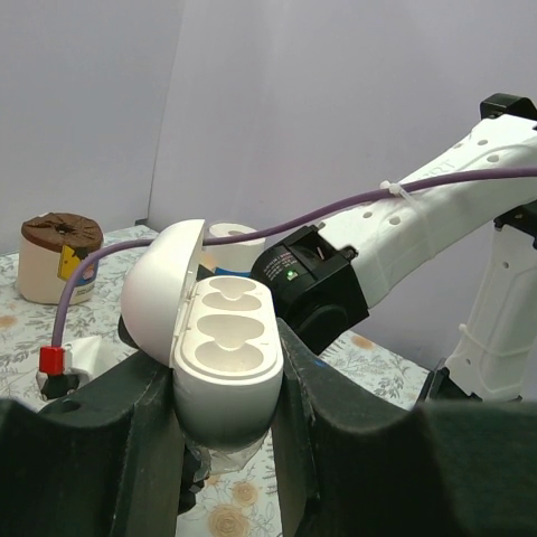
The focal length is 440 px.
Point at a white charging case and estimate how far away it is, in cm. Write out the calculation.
Position in the image: (210, 329)
Edges: (157, 237), (265, 430)
Span in pixels = sqrt((265 - 157)^2 + (430 - 237)^2) = 221 px
True span: about 5.3 cm
Depth = focal length * true span / span in pixels = 440 * 5.3 / 221 = 10.6 cm
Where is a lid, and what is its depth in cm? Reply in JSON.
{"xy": [158, 285], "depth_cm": 9.6}
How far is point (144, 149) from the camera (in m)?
1.011
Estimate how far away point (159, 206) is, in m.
1.091
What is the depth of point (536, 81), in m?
0.629
